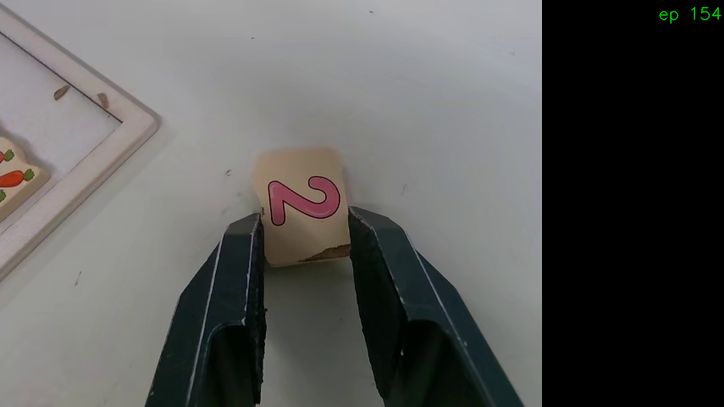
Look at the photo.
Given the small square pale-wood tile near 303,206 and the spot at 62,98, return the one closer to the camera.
the small square pale-wood tile near 303,206

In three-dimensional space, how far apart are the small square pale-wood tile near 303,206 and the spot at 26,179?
88 mm

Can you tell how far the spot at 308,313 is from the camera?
92 mm

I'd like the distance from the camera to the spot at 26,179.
105 mm

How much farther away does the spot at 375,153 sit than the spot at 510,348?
25 mm

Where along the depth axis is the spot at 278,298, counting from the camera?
94 mm

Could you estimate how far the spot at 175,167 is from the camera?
113 mm

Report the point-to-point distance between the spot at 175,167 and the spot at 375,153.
68 mm

